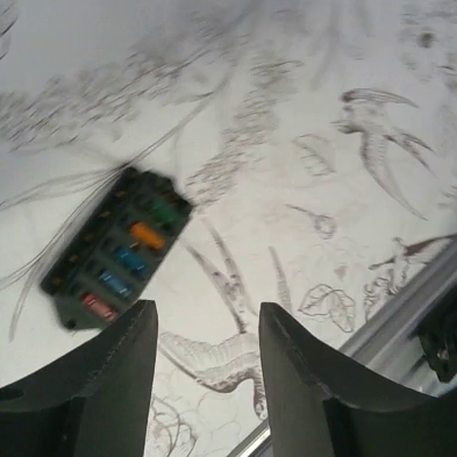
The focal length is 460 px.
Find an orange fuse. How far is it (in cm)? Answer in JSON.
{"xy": [140, 230], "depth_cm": 25.3}
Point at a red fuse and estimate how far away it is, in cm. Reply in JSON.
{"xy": [91, 300], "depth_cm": 23.9}
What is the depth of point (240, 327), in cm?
33.1
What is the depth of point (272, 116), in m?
0.350
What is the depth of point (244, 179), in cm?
33.6
